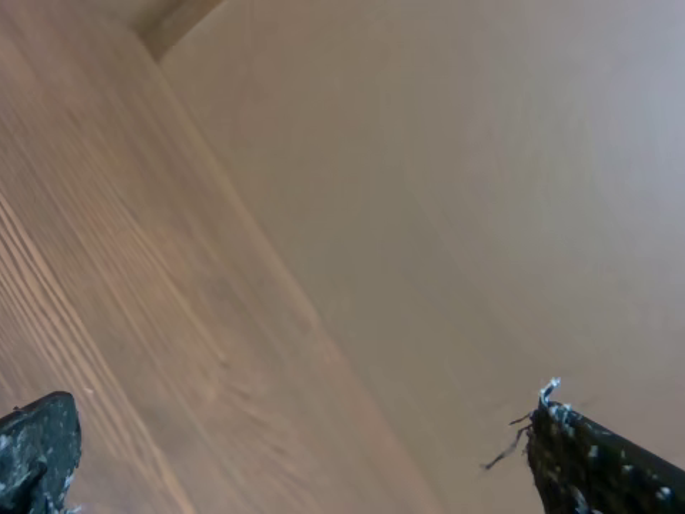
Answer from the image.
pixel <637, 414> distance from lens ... 58.9 centimeters
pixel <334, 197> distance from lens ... 63.8 centimeters
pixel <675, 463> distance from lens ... 58.6 centimeters
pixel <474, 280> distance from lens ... 61.1 centimeters
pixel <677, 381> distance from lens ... 57.5 centimeters
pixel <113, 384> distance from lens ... 29.1 centimeters
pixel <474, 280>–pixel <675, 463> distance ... 32.3 centimeters
